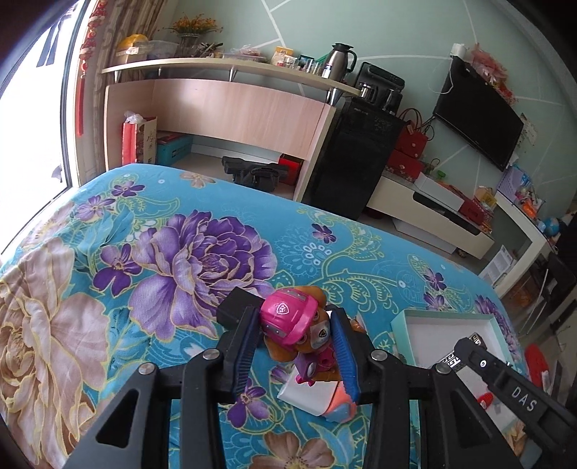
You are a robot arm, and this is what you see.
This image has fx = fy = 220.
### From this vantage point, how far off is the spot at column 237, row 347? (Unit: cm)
About 7.8 cm from the camera.

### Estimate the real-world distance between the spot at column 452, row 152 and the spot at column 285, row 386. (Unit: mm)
Around 1944 mm, point to point.

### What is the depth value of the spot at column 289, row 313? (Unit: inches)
4.1 in, roughly.

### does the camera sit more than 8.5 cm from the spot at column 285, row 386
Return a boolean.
true

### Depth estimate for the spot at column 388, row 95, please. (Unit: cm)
The spot at column 388, row 95 sits about 94.3 cm away.

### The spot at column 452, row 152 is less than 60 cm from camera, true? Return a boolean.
false

